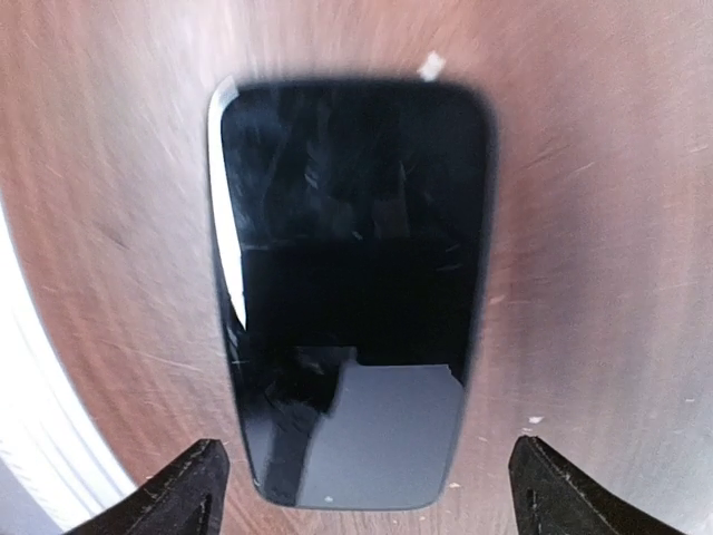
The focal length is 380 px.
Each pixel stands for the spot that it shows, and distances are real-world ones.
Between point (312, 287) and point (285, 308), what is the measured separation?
0.034ft

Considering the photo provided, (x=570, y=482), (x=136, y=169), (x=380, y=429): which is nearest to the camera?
(x=570, y=482)

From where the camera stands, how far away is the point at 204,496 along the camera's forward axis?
0.077 metres

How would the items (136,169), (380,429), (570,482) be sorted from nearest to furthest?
(570,482) < (136,169) < (380,429)

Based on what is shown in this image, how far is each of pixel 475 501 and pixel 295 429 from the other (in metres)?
0.088

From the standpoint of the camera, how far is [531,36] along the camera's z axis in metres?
0.077

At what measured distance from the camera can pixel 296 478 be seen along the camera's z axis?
0.133 m

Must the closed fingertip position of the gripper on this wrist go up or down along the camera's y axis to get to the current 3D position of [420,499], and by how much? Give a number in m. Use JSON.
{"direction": "down", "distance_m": 0.045}

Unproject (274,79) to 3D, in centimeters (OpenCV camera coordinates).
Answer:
(-2.1, -4.5, 8.3)

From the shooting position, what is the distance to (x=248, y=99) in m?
0.085

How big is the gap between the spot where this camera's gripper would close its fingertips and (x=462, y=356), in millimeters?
43

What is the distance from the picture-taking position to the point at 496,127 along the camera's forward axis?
8.6 cm

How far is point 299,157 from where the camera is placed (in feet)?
0.295

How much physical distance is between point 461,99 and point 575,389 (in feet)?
0.344

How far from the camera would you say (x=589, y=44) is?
7.6cm

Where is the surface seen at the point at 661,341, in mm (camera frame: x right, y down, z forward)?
(113, 29, 109)

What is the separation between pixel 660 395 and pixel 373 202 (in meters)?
0.145

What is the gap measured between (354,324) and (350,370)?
0.053ft

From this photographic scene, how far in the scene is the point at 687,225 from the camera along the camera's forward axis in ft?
0.306

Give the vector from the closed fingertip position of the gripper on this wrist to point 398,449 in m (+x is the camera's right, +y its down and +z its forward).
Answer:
(0.011, 0.012, 0.033)

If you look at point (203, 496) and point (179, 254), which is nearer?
point (203, 496)

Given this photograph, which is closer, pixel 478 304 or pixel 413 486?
pixel 478 304

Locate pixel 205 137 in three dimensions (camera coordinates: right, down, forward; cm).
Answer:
(-4.0, -3.3, 8.8)

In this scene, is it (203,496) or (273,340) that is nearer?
(203,496)

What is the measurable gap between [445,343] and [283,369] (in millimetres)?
50

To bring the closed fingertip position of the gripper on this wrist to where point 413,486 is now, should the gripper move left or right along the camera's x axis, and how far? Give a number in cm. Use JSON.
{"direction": "right", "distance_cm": 1.9}

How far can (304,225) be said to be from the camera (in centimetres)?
9.6
